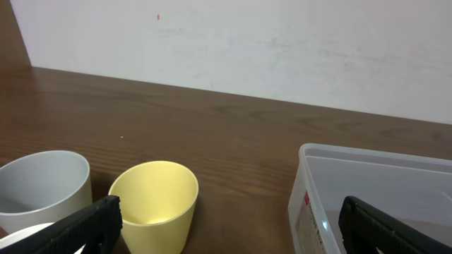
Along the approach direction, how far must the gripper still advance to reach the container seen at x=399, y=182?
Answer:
16.1 centimetres
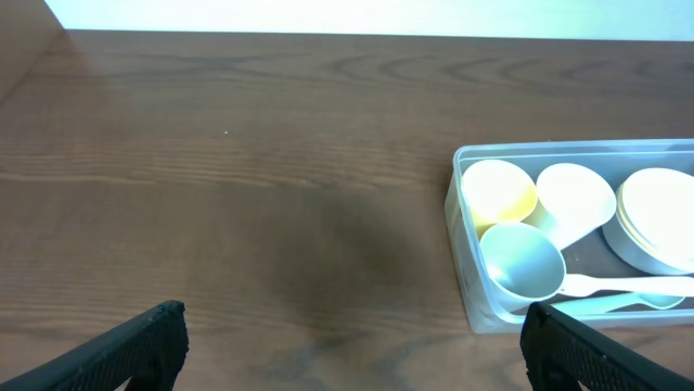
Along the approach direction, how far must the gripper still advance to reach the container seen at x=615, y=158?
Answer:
30.7 centimetres
